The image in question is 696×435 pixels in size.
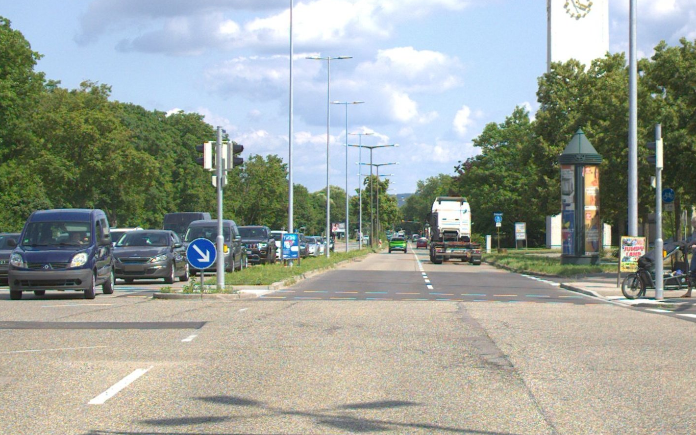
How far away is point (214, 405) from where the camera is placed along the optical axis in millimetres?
12724

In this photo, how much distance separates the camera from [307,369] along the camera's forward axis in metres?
15.7

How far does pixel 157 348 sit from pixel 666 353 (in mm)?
5340

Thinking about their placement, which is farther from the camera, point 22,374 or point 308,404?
point 22,374

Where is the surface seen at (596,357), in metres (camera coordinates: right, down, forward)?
(2.50, 1.40, 16.84)

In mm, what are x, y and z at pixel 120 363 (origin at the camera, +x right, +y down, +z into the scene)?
(-2164, 1379, 15998)

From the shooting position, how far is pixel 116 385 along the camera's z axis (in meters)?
14.0

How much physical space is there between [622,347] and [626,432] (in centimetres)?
675

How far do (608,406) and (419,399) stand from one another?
1496mm

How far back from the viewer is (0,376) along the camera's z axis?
1470 cm

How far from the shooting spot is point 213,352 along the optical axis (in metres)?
17.2

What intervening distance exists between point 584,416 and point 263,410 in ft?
7.79

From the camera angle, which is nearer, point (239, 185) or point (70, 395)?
point (70, 395)

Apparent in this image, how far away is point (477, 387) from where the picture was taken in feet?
46.4

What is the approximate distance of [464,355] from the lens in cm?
1717

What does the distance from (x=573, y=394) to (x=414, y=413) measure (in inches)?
73.5

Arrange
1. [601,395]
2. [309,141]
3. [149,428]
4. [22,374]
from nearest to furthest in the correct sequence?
[149,428]
[601,395]
[22,374]
[309,141]

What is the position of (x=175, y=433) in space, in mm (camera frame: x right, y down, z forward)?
(-1153, 1431, 11210)

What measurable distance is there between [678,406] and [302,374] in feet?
12.2

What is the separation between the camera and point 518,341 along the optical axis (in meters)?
19.0

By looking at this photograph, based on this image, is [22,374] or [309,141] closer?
[22,374]

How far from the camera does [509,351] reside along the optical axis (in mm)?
17634

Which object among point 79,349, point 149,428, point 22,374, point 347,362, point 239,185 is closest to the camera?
point 149,428
